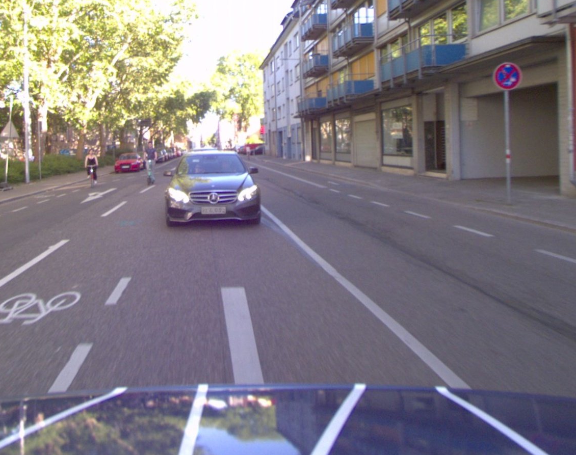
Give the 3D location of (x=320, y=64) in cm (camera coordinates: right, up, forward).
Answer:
(203, 1071, 3013)

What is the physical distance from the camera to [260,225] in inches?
380

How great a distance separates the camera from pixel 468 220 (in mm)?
10759

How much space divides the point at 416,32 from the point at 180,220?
577 inches

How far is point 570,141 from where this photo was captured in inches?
469

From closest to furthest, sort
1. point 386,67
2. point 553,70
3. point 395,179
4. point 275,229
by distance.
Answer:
point 275,229 → point 553,70 → point 386,67 → point 395,179

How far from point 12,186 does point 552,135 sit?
2163 cm

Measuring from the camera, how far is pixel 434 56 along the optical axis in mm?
15053

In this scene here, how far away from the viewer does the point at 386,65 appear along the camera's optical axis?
18155mm

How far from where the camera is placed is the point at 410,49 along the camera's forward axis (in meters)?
19.5

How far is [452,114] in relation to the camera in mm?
16746

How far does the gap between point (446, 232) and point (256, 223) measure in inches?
138

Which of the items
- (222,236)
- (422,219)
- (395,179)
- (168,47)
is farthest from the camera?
(168,47)

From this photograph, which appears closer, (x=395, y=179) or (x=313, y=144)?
(x=395, y=179)

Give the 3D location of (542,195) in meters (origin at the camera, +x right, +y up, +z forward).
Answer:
(6.41, 0.97, 13.51)

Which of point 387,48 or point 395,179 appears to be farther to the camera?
point 387,48

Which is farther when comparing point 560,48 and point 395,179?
point 395,179

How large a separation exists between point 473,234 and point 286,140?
4153cm

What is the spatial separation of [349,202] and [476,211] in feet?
10.9

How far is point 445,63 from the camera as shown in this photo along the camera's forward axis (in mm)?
15147

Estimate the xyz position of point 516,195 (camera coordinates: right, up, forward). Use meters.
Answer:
(5.92, 0.96, 13.77)

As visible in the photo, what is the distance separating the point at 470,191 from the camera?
15114 millimetres

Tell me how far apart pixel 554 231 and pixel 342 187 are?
9811 millimetres
